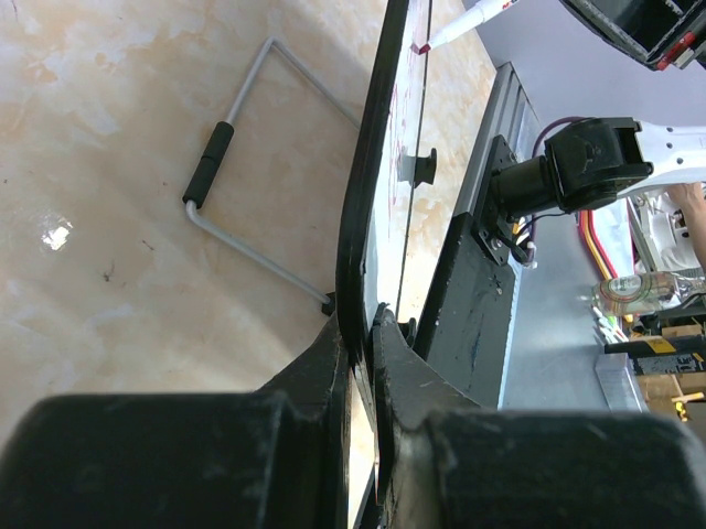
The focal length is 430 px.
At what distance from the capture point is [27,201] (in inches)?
6.49

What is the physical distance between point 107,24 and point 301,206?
0.14 metres

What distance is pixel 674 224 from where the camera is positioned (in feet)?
3.47

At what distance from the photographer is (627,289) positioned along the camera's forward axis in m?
0.76

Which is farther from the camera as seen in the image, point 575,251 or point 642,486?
point 575,251

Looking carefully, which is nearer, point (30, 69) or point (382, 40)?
point (382, 40)

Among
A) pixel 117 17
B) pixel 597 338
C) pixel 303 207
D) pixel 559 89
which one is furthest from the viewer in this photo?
pixel 597 338

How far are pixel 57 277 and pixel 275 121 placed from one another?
0.523ft

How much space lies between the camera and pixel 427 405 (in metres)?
0.07

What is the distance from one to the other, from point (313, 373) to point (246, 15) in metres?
0.27

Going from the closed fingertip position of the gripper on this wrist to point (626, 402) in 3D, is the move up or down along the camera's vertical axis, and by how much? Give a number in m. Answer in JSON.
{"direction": "down", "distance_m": 0.206}

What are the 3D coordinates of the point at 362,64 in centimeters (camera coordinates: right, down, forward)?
(0.3, -17.3, 36.9)

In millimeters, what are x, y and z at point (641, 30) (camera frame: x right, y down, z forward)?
(151, -126, 228)

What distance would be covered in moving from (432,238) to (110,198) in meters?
0.28

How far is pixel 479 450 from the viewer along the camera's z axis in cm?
3.1

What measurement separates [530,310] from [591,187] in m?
0.18

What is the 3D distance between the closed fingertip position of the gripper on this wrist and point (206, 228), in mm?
112

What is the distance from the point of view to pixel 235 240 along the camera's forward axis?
232 millimetres

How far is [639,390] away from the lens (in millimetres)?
719

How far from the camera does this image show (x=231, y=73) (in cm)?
25.6

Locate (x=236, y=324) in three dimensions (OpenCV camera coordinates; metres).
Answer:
(-0.063, 0.031, 0.224)

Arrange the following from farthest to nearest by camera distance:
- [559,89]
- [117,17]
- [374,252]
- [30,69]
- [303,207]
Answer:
[559,89], [303,207], [117,17], [30,69], [374,252]

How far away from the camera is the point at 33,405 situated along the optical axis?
6.03 inches

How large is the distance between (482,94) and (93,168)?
539mm

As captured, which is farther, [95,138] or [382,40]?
[95,138]

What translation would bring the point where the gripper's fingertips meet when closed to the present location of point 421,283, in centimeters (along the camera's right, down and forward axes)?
(5.3, -0.3, 21.9)

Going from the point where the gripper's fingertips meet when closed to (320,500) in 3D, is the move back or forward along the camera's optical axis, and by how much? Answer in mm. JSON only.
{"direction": "back", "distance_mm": 92}
